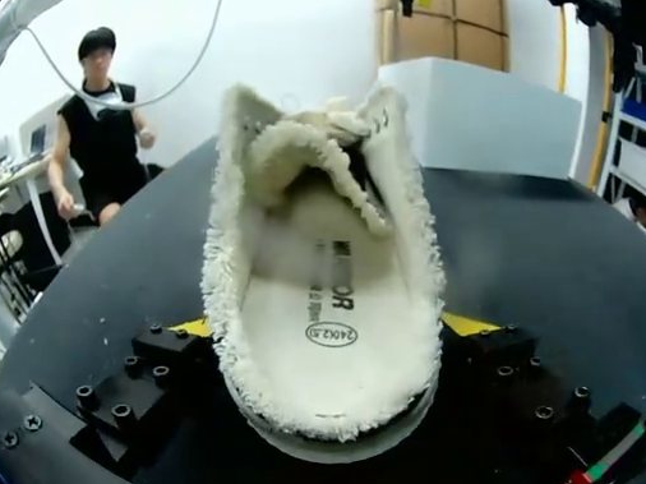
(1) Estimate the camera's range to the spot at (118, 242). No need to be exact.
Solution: 19 cm
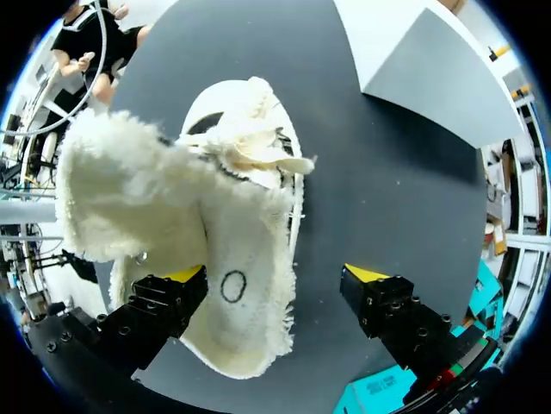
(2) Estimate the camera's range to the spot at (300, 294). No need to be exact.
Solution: 16 cm
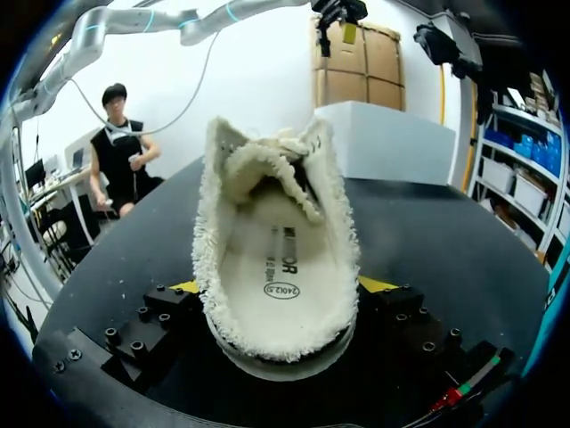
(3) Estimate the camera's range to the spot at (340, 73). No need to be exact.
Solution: 110 cm
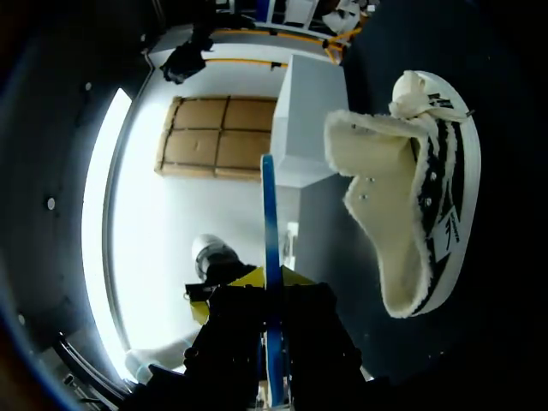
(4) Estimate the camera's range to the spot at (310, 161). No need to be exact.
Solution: 35 cm
